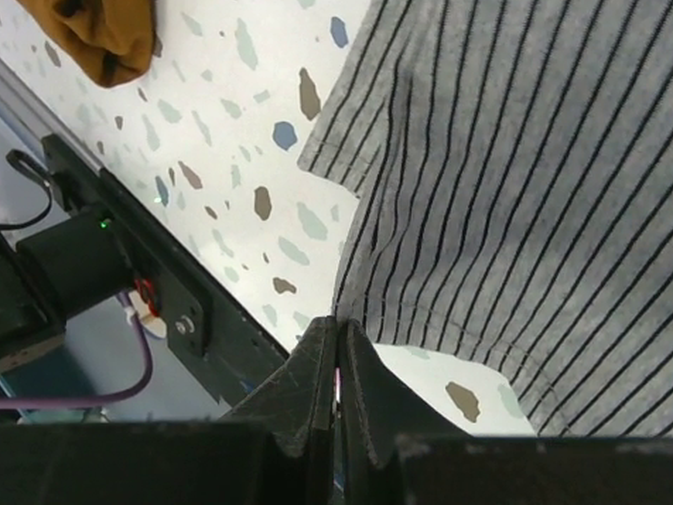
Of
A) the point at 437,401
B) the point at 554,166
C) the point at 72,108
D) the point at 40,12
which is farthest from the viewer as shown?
the point at 72,108

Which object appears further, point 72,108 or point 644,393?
point 72,108

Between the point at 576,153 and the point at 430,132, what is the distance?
0.047 m

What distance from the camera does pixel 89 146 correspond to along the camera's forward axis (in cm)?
39.1

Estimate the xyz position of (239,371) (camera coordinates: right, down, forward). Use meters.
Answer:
(-0.065, 0.080, 0.373)

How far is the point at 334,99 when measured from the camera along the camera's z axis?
20.0 cm

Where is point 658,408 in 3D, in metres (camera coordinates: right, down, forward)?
(0.097, 0.047, 0.165)

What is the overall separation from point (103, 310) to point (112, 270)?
19.6 cm

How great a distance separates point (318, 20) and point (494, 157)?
0.077m

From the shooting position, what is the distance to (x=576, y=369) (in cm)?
18.0

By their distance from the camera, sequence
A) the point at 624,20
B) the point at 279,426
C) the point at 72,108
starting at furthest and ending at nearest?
the point at 72,108, the point at 624,20, the point at 279,426

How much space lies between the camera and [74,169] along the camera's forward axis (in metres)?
0.403

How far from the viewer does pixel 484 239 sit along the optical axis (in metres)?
0.184

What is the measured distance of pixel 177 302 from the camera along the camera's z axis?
375mm

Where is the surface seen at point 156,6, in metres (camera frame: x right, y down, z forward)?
(-0.082, -0.112, 0.254)

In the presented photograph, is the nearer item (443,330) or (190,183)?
(443,330)

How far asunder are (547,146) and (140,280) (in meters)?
0.314

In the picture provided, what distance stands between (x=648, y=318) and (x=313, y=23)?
14.3cm

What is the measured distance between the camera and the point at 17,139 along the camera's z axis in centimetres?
48.9

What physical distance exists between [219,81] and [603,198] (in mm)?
168

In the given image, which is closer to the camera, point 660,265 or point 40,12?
point 660,265

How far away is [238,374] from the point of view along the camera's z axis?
374mm

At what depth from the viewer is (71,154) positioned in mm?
408
